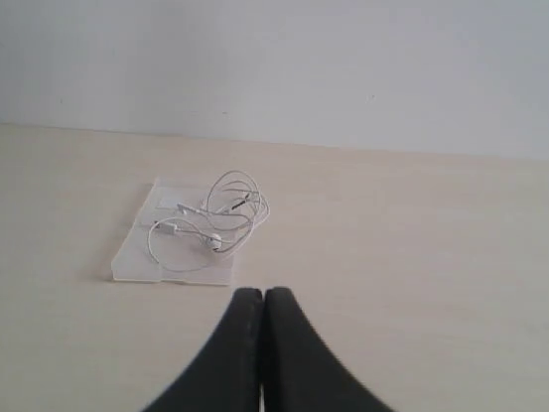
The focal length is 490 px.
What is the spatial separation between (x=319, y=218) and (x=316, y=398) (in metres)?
0.478

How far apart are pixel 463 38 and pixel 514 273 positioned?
31.5 centimetres

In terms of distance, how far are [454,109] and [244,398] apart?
674 millimetres

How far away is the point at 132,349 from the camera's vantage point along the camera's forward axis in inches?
14.81

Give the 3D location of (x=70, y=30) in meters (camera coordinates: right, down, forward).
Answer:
(-0.285, -0.246, 0.675)

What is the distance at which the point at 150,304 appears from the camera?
1.378 ft

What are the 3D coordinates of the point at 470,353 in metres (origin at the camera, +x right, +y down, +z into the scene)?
(0.150, 0.113, 0.388)

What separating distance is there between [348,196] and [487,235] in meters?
0.157

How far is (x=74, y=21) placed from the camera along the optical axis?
0.667 metres

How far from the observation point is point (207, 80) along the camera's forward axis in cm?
69.2

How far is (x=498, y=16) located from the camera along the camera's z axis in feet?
1.993

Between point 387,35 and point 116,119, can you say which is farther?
point 116,119

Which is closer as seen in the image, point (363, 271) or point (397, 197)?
point (363, 271)

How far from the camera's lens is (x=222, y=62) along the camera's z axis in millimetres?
675

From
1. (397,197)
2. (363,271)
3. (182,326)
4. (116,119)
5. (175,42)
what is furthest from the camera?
(116,119)

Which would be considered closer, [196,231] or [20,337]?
[20,337]

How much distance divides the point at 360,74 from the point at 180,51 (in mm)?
252

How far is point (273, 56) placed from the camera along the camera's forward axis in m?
0.662

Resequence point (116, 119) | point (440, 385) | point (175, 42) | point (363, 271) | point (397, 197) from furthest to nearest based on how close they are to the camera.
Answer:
point (116, 119) → point (175, 42) → point (397, 197) → point (363, 271) → point (440, 385)

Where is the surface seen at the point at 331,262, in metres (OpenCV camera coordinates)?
(0.055, 0.055, 0.479)

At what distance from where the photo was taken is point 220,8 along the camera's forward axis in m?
0.636

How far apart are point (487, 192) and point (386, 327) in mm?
297

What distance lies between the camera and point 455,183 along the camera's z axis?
0.638 metres
